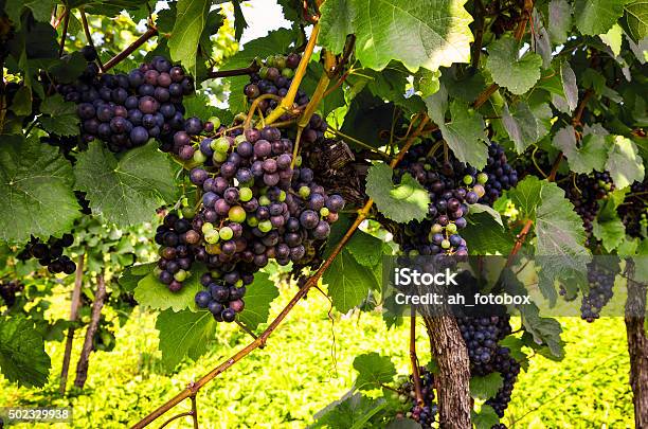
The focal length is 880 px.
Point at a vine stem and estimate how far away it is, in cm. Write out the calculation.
Pixel: (295, 78)
Edges: (271, 123), (319, 24)
Apparent size = √((319 - 271)² + (123 - 24)²) = 110 px
Actual size ≈ 9.5 cm
Depth = focal length · actual size / apparent size = 880 · 9.5 / 110 = 76.0 cm
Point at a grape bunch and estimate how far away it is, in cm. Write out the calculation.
Pixel: (245, 218)
Edges: (177, 290), (291, 142)
Apparent size = √((291 - 177)² + (290 - 142)²) = 187 px
Actual size ≈ 15.8 cm
Depth = focal length · actual size / apparent size = 880 · 15.8 / 187 = 74.4 cm
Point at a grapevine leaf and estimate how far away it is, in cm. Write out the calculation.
Pixel: (125, 182)
Edges: (74, 174), (175, 190)
Apparent size = √((175 - 74)² + (190 - 174)²) = 102 px
Actual size ≈ 8.8 cm
Depth = focal length · actual size / apparent size = 880 · 8.8 / 102 = 75.9 cm
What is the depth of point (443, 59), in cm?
68.3
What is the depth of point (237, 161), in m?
0.726
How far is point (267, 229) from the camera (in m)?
0.729
